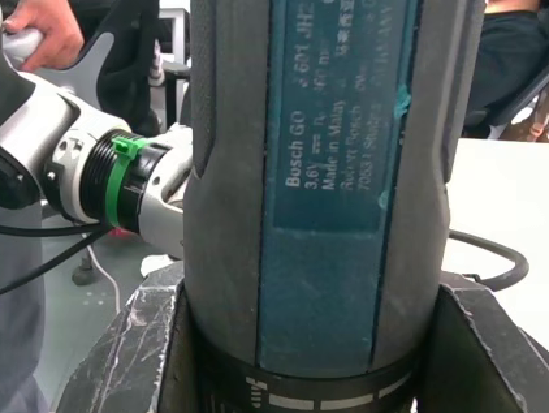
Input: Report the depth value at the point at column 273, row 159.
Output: about 6.1 cm
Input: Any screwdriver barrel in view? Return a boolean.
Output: true
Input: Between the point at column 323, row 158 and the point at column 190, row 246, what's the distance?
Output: about 2.3 cm
